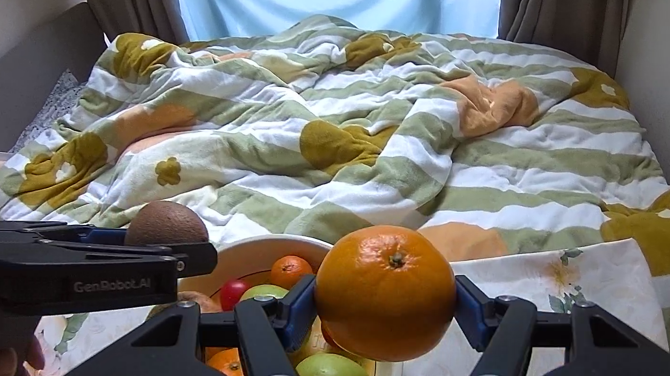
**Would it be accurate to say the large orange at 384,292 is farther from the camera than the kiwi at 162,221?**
No

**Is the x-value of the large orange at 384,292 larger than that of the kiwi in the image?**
Yes

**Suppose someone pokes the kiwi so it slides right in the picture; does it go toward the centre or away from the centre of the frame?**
Toward the centre

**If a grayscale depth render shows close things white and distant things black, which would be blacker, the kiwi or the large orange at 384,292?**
The kiwi

